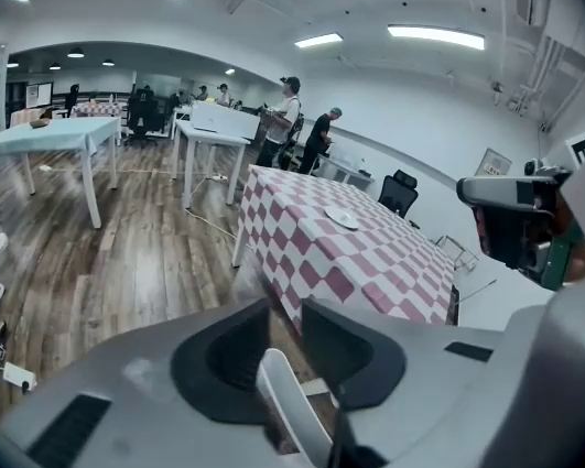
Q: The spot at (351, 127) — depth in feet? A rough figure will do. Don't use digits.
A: Eleven feet.
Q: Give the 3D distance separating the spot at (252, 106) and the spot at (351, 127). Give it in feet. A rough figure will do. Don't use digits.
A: Twelve feet.
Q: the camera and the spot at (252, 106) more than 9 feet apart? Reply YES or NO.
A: YES.
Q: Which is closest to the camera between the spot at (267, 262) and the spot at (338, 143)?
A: The spot at (267, 262).
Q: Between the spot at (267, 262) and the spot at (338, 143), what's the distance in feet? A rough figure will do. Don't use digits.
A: Thirteen feet.
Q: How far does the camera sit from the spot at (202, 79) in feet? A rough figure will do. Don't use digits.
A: Ten feet.
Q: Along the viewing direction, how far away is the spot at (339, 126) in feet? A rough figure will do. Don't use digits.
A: Eleven feet.
